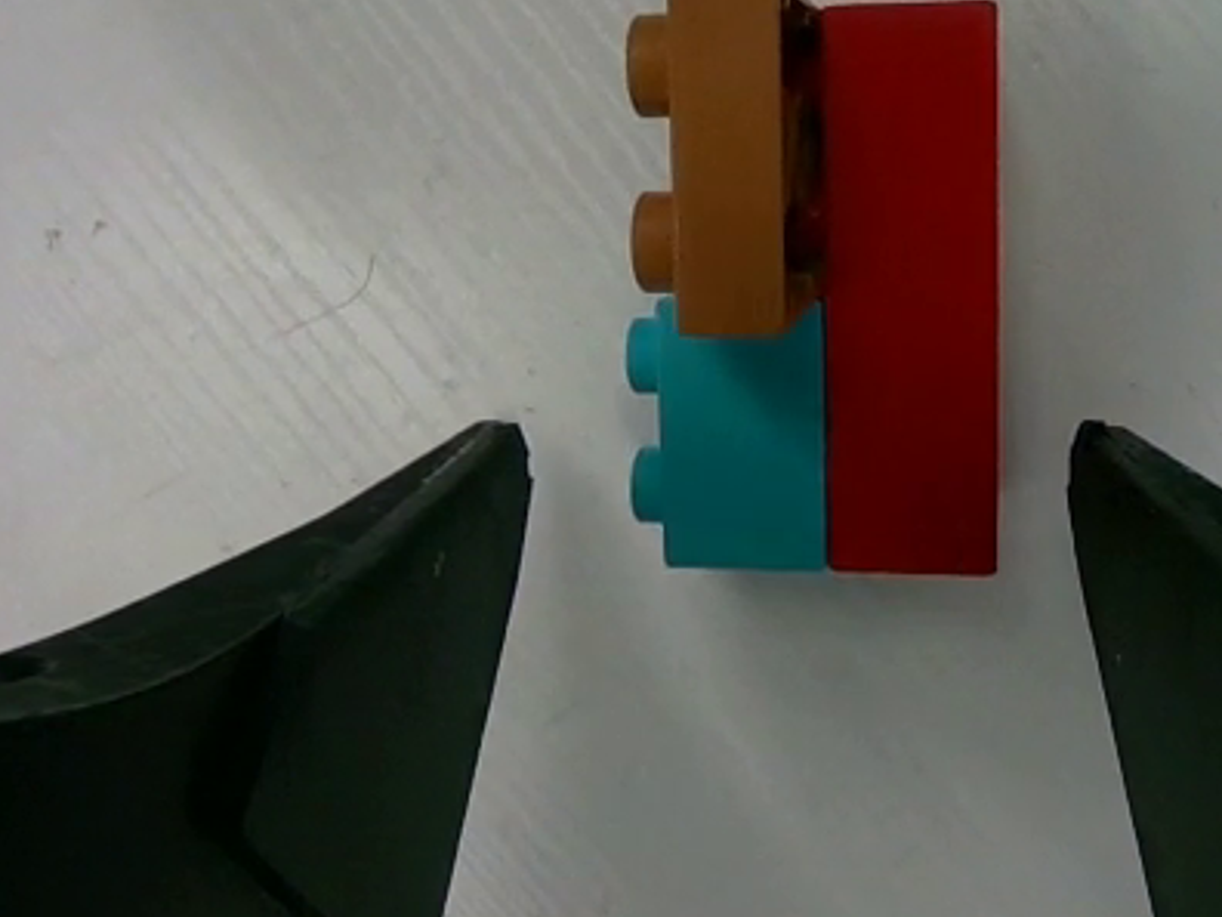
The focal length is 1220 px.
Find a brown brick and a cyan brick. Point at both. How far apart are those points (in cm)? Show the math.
Brown brick: at (732, 177), depth ≈ 10.4 cm
Cyan brick: at (735, 452), depth ≈ 13.8 cm
Offset in the image plane ≈ 2.8 cm
Depth offset = 13.8 - 10.4 = 3.4 cm
Straight-line distance = √(offset in the image plane² + depth offset²) = √(2.8² + 3.4²) = 4.4 cm
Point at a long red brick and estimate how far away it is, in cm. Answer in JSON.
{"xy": [918, 288], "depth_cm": 13.3}
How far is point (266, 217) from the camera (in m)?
0.175
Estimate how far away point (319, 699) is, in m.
0.089
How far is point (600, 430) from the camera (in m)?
0.173
